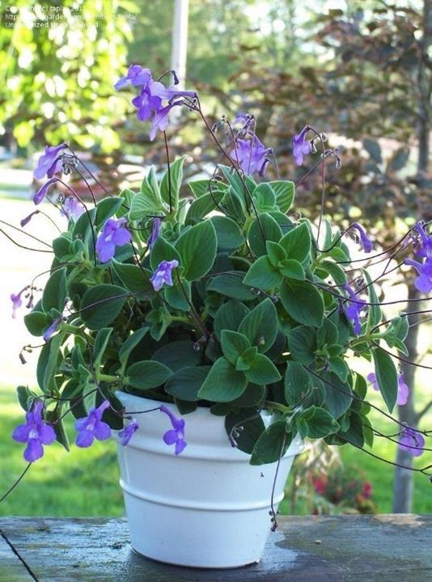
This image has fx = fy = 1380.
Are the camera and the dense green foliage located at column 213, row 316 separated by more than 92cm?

yes

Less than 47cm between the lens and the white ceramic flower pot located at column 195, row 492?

no

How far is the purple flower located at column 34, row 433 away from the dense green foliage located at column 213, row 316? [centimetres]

17.9cm

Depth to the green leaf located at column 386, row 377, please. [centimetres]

119.0cm

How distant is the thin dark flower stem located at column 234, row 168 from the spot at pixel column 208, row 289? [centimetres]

13.4cm

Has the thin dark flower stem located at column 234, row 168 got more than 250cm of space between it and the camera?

no

